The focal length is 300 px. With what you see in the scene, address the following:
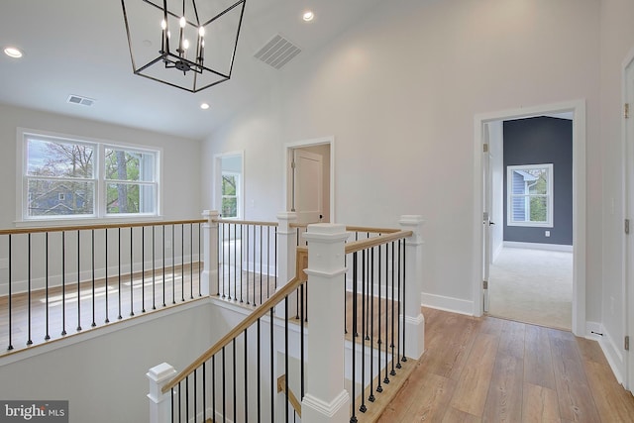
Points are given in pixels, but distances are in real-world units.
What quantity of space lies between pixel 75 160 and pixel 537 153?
10.00m

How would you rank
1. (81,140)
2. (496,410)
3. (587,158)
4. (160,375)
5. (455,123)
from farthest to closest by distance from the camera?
(81,140) → (455,123) → (587,158) → (160,375) → (496,410)

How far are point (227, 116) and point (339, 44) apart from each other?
92.0 inches

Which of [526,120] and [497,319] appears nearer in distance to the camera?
[497,319]

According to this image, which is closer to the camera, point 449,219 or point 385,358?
point 385,358

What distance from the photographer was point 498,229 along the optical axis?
7.59 metres

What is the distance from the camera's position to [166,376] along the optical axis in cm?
225

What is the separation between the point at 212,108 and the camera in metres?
4.95

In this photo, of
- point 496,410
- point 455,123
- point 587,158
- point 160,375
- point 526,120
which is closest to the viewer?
point 496,410

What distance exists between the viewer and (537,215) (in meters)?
7.94

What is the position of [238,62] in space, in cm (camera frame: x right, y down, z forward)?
(-108, -204, 409)

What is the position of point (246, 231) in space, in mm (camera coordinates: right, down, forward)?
(-1266, 354, 5332)

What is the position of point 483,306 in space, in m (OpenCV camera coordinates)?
(1.82, 1.04, 3.25)

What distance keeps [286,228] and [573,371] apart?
2.58 m

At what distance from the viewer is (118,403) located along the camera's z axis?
309cm

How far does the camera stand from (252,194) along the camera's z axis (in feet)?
16.8

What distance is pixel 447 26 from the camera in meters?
3.29

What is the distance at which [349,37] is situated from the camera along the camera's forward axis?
399 centimetres

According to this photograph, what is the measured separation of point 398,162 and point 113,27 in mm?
3426

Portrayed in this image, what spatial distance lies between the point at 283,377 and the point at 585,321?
296cm

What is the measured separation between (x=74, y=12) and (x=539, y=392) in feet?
16.3

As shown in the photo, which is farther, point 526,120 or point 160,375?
point 526,120

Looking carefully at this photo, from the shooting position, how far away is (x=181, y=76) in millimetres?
4008
